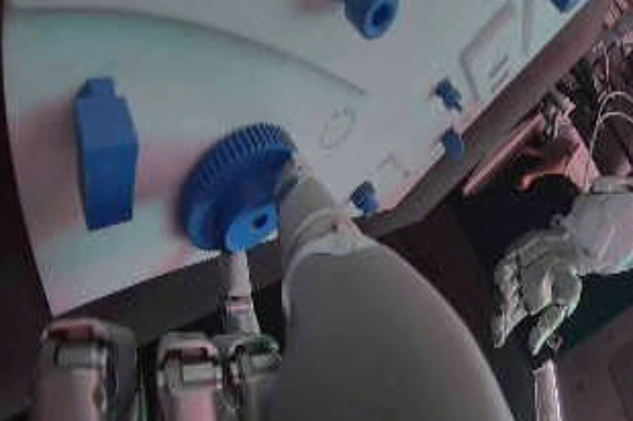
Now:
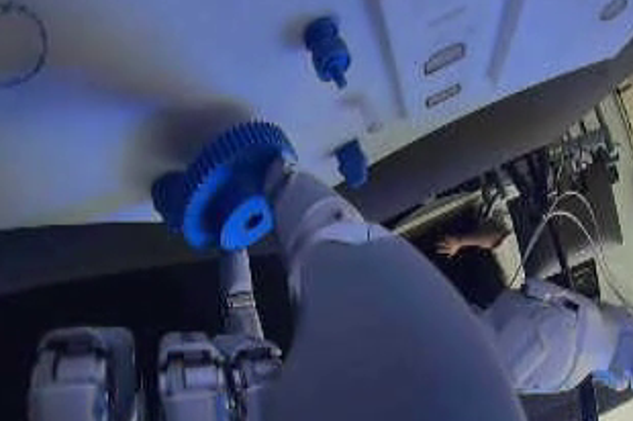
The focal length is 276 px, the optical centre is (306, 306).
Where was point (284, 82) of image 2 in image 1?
[423, 112]
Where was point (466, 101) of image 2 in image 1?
[512, 72]
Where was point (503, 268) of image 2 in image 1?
[574, 182]
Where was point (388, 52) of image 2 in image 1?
[470, 77]
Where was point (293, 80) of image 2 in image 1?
[427, 110]
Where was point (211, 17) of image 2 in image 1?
[404, 96]
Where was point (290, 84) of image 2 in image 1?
[426, 112]
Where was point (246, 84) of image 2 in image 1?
[408, 120]
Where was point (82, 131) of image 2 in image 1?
[340, 164]
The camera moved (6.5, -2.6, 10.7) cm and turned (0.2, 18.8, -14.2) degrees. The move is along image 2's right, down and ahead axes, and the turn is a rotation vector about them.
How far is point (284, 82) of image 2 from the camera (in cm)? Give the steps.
In image 1: (423, 112)
Lens distortion: too large to triangulate
Depth by eye ≈ 10.5 cm
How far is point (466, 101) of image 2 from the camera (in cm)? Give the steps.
In image 1: (512, 72)
Lens distortion: too large to triangulate
Depth by eye ≈ 15.8 cm
